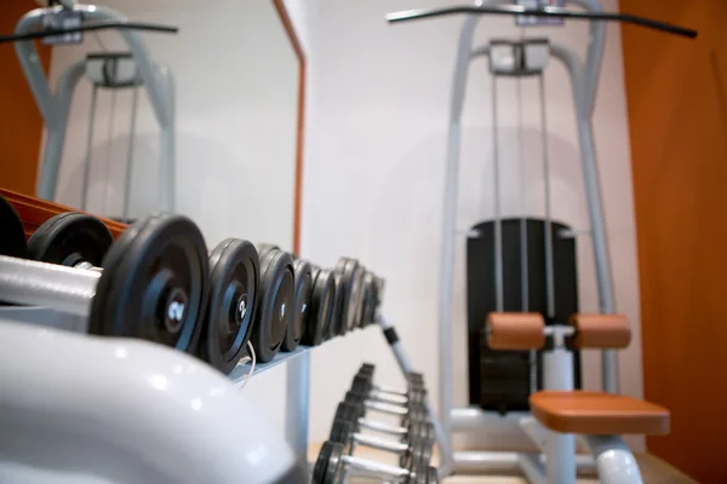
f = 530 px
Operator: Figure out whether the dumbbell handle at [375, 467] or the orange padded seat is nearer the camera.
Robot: the dumbbell handle
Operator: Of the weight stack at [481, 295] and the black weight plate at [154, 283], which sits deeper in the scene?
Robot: the weight stack
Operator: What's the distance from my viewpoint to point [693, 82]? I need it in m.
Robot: approximately 2.04 m
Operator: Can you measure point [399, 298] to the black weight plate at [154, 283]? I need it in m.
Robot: approximately 2.00 m
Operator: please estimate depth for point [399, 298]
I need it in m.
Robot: approximately 2.53 m
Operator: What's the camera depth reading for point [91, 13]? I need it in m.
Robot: approximately 1.20 m
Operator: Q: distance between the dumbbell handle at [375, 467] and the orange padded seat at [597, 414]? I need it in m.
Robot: approximately 0.65 m
